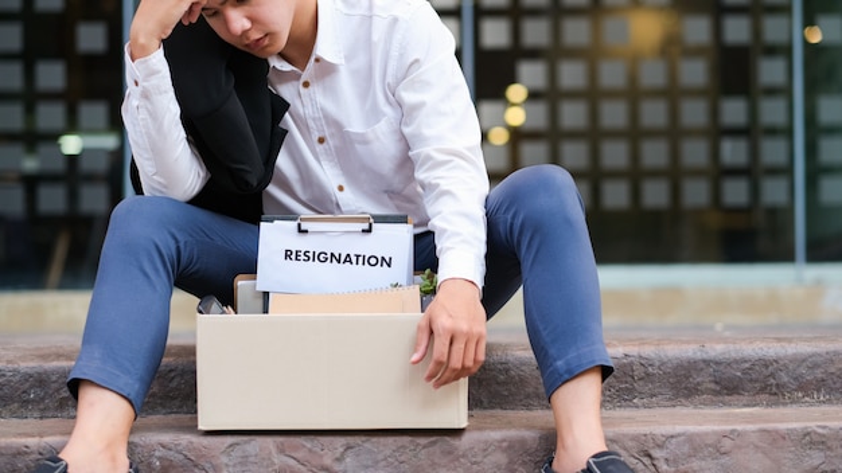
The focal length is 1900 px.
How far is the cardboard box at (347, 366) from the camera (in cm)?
236.5
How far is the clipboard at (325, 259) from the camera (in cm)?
250.1
